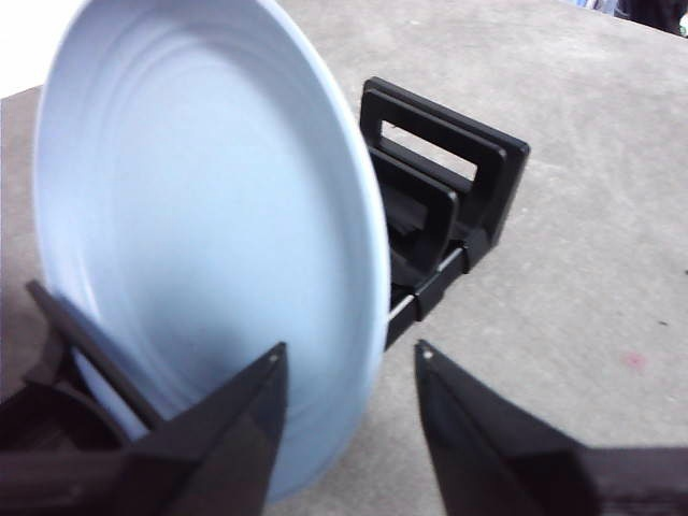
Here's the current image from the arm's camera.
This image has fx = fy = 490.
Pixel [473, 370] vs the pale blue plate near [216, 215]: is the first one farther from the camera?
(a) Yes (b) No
(a) Yes
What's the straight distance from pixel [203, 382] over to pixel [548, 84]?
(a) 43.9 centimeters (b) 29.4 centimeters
(a) 43.9 centimeters
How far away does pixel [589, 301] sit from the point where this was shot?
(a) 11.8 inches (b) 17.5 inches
(a) 11.8 inches
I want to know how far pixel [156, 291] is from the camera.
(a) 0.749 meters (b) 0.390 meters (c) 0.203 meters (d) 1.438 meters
(c) 0.203 meters
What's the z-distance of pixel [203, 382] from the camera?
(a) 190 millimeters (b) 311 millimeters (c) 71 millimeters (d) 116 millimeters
(a) 190 millimeters
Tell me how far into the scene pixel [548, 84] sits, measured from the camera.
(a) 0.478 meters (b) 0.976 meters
(a) 0.478 meters
